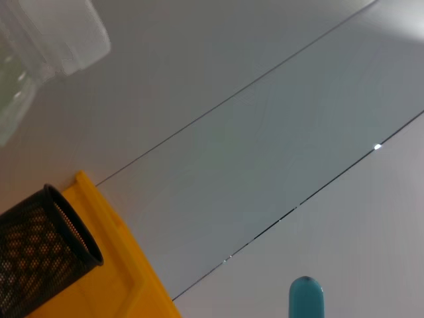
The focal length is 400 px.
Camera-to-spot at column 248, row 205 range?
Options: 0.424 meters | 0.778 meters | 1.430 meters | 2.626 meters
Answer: 0.778 meters
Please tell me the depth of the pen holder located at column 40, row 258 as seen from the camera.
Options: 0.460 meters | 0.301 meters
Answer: 0.301 meters
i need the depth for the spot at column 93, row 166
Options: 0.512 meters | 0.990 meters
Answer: 0.512 meters
